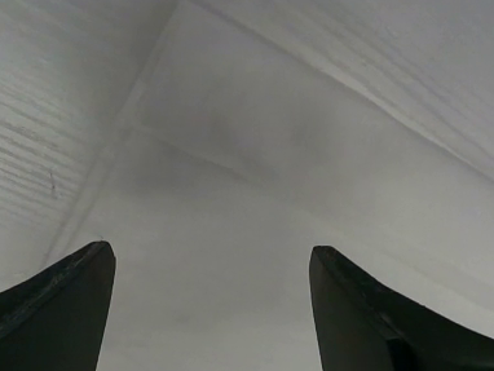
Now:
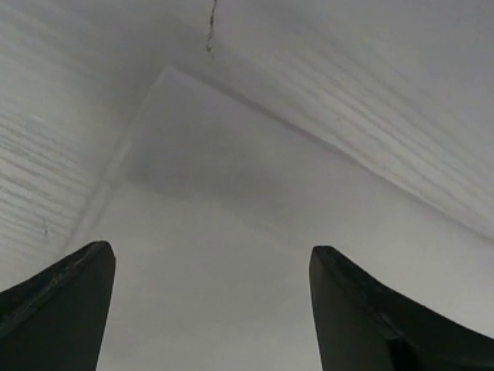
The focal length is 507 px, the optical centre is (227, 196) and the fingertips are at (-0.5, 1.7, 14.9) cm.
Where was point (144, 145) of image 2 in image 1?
[157, 91]
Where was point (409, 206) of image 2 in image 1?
[436, 160]
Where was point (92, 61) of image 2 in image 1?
out of view
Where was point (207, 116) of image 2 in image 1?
[225, 60]
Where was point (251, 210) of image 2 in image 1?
[269, 167]
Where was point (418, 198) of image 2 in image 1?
[446, 151]
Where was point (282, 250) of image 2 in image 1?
[300, 211]
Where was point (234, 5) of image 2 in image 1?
out of view
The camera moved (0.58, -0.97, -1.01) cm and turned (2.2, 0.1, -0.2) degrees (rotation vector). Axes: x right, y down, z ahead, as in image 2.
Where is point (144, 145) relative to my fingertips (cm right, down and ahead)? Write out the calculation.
Same point in image 1: (157, 91)
Lens distortion: small
With the camera's turn undone = (157, 91) rotated by (-2.2, -0.1, 0.2) degrees = (157, 111)
Disparity in y = 111 − 145 = -34 px
Pixels from centre = 111 − 196 = -85 px
Depth = (focal length × move down − pixels from centre × move ahead) ÷ disparity = (507 × (-0.97) − (-85) × (-1.01)) ÷ (-34) = (-491.79 − 85.85) ÷ (-34) = -577.64 ÷ (-34) = 17.0 cm
Right of the camera = (x − centre x) × depth ÷ focal length = (144 − 227) × 17.0 ÷ 507 = -2.8 cm
Down from the camera = (y − centre y) × depth ÷ focal length = (145 − 196) × 17.0 ÷ 507 = -1.7 cm
Offset = (right, down, depth) − fingertips = (-2.8, -1.7, 17.0) − (-0.5, 1.7, 14.9) = (-2.3, -3.4, 2.1) cm
Would the fingertips close on that exact spot? no
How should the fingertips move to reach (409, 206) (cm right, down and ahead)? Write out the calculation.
Same point in image 1: (436, 160)
Lens distortion: small
With the camera's turn undone = (436, 160) rotated by (-2.2, -0.1, 0.2) degrees = (435, 180)
Disparity in x = 435 − 409 = 26 px
Pixels from centre = 435 − 227 = 208 px
Depth = (focal length × move right − pixels from centre × move ahead) ÷ disparity = (507 × 0.58 − 208 × (-1.01)) ÷ 26 = (294.06 − (-210.08)) ÷ 26 = 504.14 ÷ 26 = 19.4 cm
Right of the camera = (x − centre x) × depth ÷ focal length = (409 − 227) × 19.4 ÷ 507 = 7.0 cm
Down from the camera = (y − centre y) × depth ÷ focal length = (206 − 196) × 19.4 ÷ 507 = 0.4 cm
Offset = (right, down, depth) − fingertips = (7.0, 0.4, 19.4) − (-0.5, 1.7, 14.9) = (7.5, -1.3, 4.5) cm
Would the fingertips close on that exact spot? no
